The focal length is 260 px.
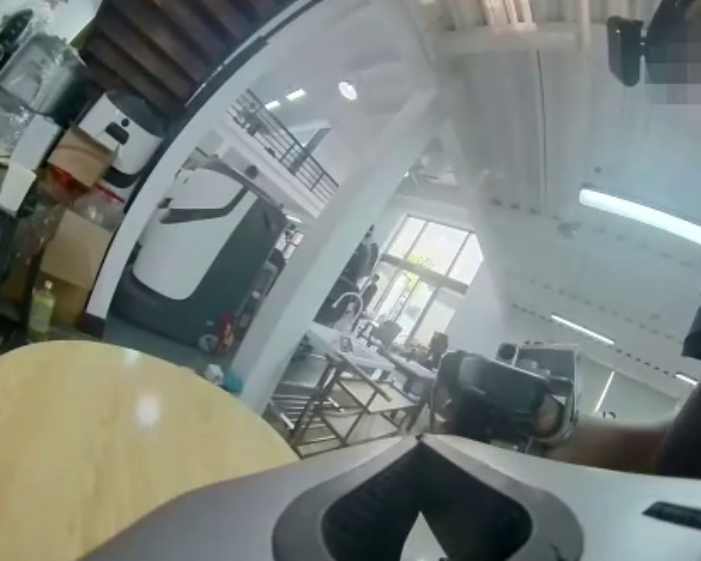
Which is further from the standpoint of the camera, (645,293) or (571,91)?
(645,293)

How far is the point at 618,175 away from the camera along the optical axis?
1265 millimetres

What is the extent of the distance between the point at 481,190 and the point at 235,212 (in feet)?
8.182

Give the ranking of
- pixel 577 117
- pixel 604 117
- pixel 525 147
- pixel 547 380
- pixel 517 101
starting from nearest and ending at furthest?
pixel 547 380
pixel 604 117
pixel 577 117
pixel 517 101
pixel 525 147

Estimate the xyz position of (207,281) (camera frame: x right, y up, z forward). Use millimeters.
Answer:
(-894, 4, 1609)

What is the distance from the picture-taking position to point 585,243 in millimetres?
2144

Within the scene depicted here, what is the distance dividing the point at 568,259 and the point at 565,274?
1.519 feet

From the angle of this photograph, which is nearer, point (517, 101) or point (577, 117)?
point (577, 117)

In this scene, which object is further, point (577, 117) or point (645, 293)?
point (645, 293)

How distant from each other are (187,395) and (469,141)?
268.3 centimetres

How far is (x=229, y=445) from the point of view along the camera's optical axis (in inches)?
17.98

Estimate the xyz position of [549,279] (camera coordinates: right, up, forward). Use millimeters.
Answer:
(3122, 64, 3325)

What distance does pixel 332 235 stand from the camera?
1.574m

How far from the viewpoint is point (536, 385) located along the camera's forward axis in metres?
0.144

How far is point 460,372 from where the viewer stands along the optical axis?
14.2 cm

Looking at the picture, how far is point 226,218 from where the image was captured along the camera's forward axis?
1.589 meters

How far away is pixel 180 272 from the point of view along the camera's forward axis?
1.499 metres

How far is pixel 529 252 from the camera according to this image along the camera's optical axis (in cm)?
308.5

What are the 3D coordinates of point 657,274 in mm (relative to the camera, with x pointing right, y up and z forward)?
(3243, 150, 1573)

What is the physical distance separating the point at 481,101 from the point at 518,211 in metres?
1.382

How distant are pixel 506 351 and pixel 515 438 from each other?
0.284 feet

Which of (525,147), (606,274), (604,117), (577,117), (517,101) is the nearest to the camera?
(604,117)

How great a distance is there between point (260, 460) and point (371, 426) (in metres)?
1.212
